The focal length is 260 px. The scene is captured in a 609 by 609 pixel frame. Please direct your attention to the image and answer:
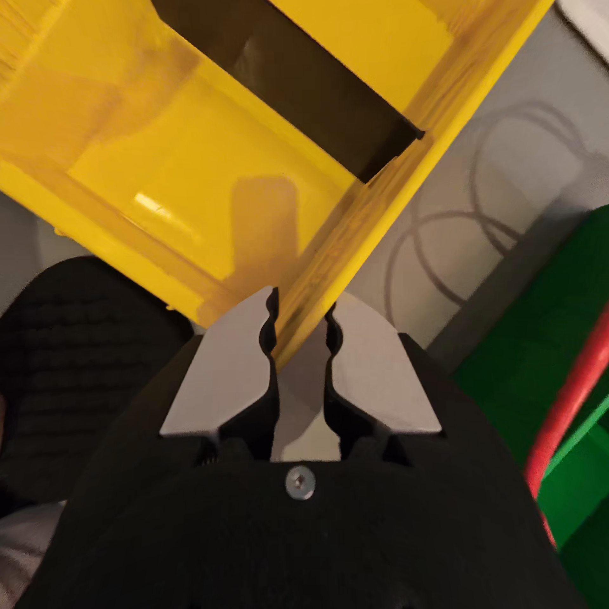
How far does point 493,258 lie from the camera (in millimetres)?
211

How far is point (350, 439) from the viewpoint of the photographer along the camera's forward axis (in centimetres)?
7.4

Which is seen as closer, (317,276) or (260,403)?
(260,403)

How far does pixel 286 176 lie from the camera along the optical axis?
0.637 feet

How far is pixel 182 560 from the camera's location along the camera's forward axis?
4.1cm

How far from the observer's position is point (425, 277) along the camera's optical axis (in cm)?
20.9

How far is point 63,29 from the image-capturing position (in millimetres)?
141

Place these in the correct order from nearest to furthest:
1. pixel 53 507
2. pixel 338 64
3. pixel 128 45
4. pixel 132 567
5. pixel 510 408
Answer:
pixel 132 567 → pixel 338 64 → pixel 510 408 → pixel 128 45 → pixel 53 507

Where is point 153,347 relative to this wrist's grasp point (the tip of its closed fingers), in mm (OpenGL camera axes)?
(-107, -38, -39)

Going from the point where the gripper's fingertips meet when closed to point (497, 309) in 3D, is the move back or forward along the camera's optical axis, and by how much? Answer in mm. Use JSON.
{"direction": "forward", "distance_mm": 69}

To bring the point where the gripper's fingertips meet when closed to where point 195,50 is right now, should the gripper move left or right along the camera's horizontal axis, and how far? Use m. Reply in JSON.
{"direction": "left", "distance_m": 0.076}

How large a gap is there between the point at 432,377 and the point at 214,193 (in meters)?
0.189

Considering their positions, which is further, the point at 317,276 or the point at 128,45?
the point at 128,45

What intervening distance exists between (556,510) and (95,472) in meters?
0.353

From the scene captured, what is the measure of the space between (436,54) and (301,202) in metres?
0.149

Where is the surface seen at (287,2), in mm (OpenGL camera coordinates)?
(-12, 217, -183)

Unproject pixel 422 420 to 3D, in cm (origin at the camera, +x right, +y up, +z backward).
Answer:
(3.0, -3.0, -6.6)

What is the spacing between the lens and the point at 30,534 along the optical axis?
292 mm

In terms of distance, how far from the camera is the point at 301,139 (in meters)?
0.192

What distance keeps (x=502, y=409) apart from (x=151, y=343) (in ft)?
0.769

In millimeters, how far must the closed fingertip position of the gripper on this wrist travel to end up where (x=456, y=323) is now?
148

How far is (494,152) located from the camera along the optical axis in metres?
0.204

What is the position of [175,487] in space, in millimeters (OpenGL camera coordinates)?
(-25, -36, -50)

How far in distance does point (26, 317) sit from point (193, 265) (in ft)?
0.383

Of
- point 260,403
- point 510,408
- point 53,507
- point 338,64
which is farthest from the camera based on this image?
point 53,507

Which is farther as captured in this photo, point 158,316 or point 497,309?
point 497,309

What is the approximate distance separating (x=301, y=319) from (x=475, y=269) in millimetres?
175
